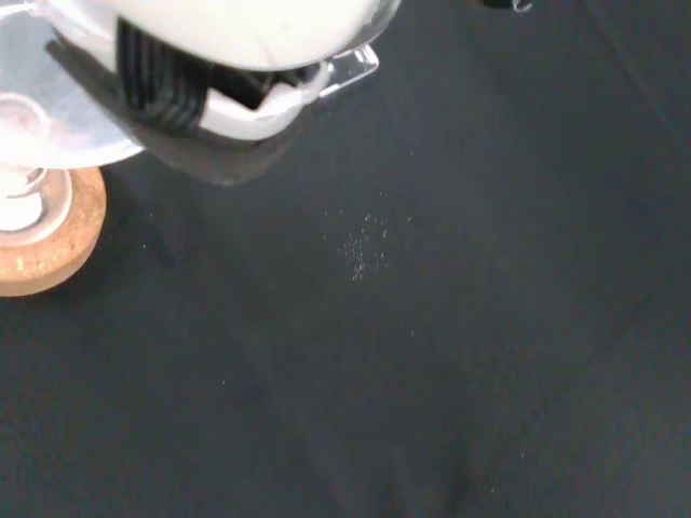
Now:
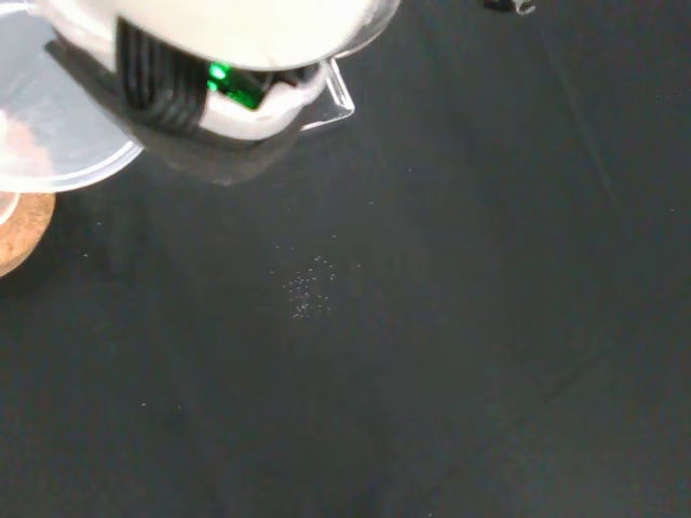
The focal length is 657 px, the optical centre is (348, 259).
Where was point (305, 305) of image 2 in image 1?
[362, 266]
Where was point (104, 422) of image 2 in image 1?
[188, 401]
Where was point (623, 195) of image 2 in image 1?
[670, 109]
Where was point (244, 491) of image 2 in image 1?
[332, 451]
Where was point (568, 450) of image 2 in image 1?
[652, 374]
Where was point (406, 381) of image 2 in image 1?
[474, 326]
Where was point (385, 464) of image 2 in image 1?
[467, 410]
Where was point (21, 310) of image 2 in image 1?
[92, 305]
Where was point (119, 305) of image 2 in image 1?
[183, 289]
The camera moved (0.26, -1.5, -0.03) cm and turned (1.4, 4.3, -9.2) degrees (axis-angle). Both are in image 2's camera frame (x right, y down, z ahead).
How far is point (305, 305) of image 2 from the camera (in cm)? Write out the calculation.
Same point in image 1: (362, 266)
Lens distortion: small
With the camera's turn undone = (362, 266) rotated by (-1.4, -4.3, 9.2) degrees = (310, 280)
Shift in y = 280 - 305 = -25 px
Pixels from centre = 280 - 259 = 21 px
Depth = (focal length * move down - pixels from centre * move ahead) / shift = (657 * (-1.5) - 21 * (-0.03)) / (-25) = (-985.5 - (-0.63)) / (-25) = -984.87 / (-25) = 39.4 cm
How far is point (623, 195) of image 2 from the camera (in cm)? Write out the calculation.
Same point in image 1: (670, 109)
Lens distortion: small
With the camera's turn undone = (670, 109) rotated by (-1.4, -4.3, 9.2) degrees = (627, 178)
Shift in y = 178 - 195 = -17 px
Pixels from centre = 178 - 259 = -81 px
Depth = (focal length * move down - pixels from centre * move ahead) / shift = (657 * (-1.5) - (-81) * (-0.03)) / (-17) = (-985.5 - 2.43) / (-17) = -987.93 / (-17) = 58.1 cm
